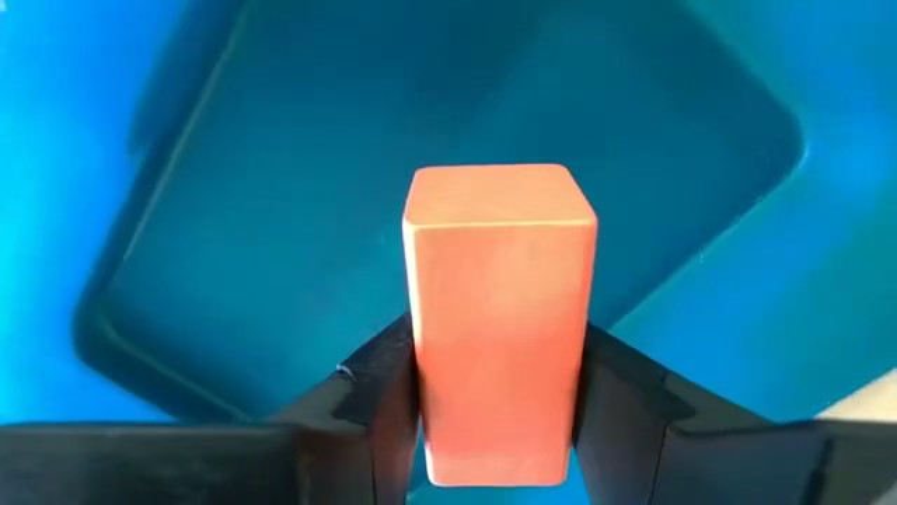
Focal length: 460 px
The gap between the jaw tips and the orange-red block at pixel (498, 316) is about 32 mm.
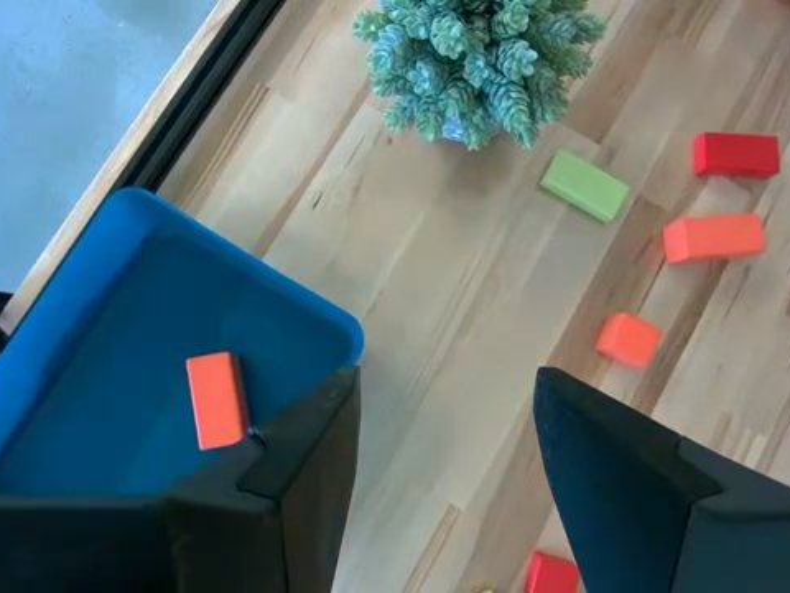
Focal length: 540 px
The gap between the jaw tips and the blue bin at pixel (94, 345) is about 362 mm.
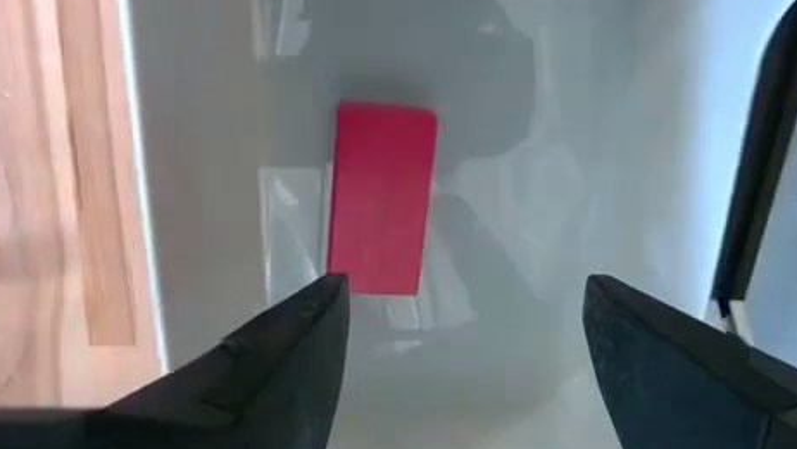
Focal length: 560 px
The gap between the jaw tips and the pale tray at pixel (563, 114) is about 102 mm.
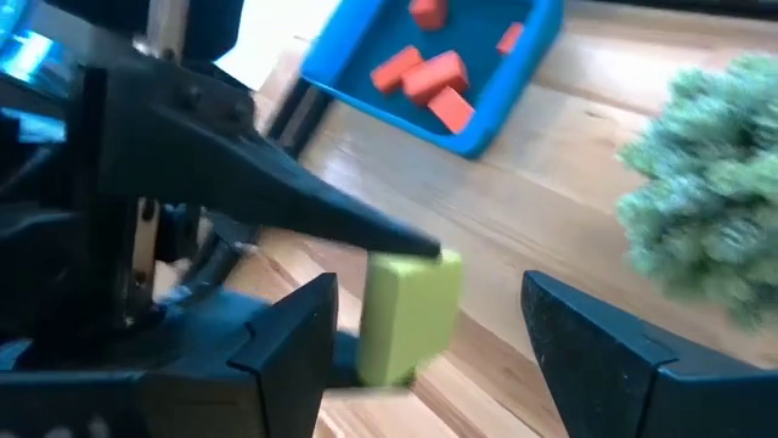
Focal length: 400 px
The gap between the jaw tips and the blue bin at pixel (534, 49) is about 330 mm.
